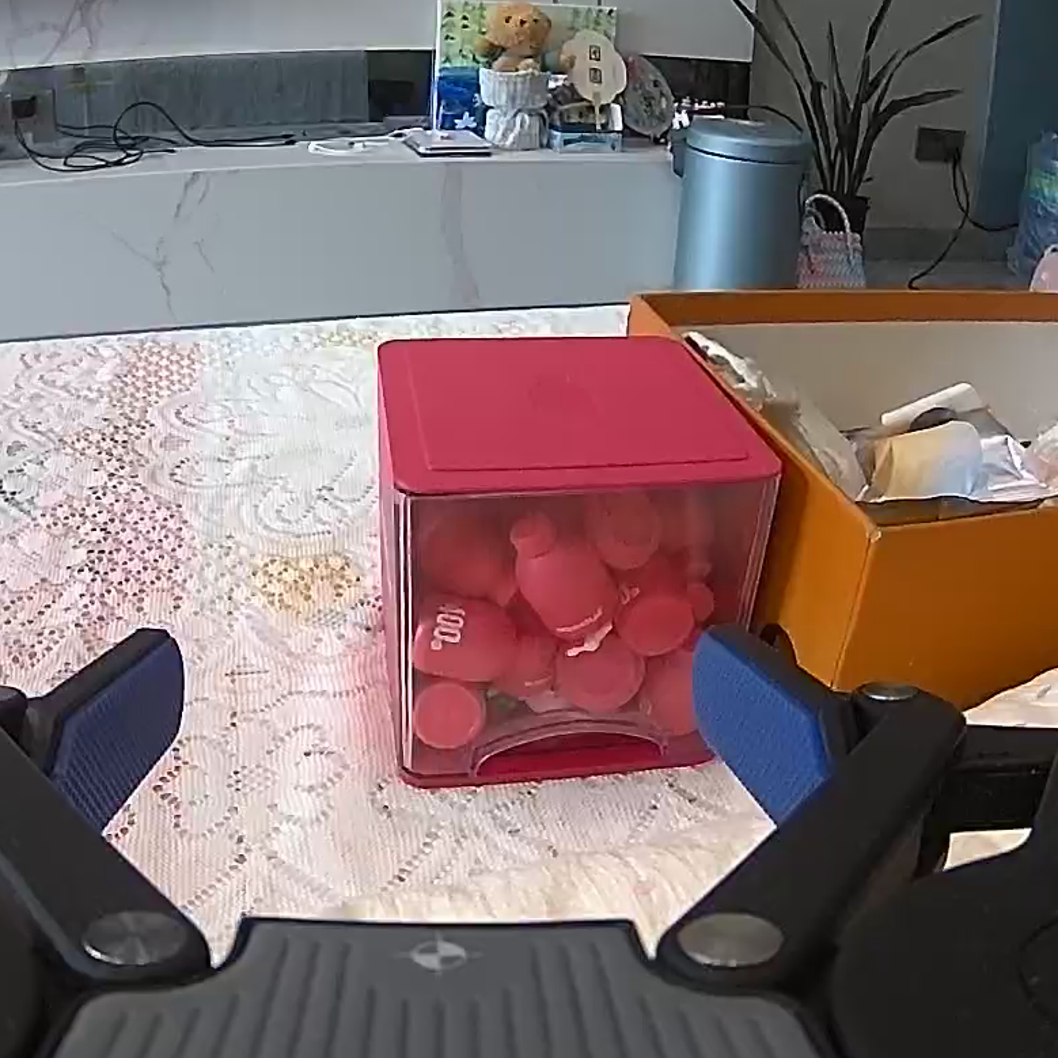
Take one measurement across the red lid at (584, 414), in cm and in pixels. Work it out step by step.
Actual span ≈ 11.4 cm
Edges: (383, 417), (740, 413)
Span in pixels = √((740 − 383)² + (417 − 413)²) = 357 px
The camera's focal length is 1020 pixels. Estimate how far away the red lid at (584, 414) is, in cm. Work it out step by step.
Distance from the camera = focal length × actual span ÷ span in pixels = 1020 × 11.4 ÷ 357 = 32.6 cm
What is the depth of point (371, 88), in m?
1.981
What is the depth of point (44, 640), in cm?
38.1
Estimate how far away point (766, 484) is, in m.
0.290
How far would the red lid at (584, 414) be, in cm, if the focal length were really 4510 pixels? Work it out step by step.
Distance from the camera = focal length × actual span ÷ span in pixels = 4510 × 11.4 ÷ 357 = 144.0 cm
